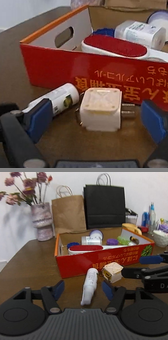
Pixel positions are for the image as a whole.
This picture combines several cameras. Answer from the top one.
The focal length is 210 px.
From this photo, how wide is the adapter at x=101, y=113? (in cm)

About 4.9cm.

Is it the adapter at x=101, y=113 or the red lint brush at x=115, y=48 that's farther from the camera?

Probably the red lint brush.

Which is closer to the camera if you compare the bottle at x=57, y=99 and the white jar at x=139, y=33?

The bottle is nearer.

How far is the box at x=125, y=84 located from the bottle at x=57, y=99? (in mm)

Roughly 82mm in a straight line.

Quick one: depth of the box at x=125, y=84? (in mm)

The depth is 242mm.

